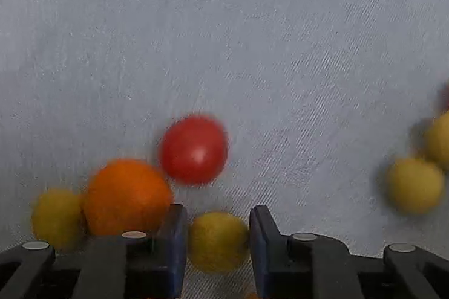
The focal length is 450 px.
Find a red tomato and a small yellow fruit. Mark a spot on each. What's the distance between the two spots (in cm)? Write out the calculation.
Red tomato: at (194, 149), depth: about 19.5 cm
Small yellow fruit: at (416, 182), depth: about 18.6 cm
Gap in the image plane: about 10.0 cm
Depth gap = 19.5 - 18.6 = 0.9 cm
Straight-line distance = sqrt(gap in the image plane^2 + depth gap^2) = sqrt(10.0^2 + 0.9^2) = 10.0 cm
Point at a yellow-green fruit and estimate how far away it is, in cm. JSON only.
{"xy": [218, 236], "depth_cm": 14.1}
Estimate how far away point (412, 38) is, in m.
0.236
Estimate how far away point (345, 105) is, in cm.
22.3
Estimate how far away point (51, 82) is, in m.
0.238
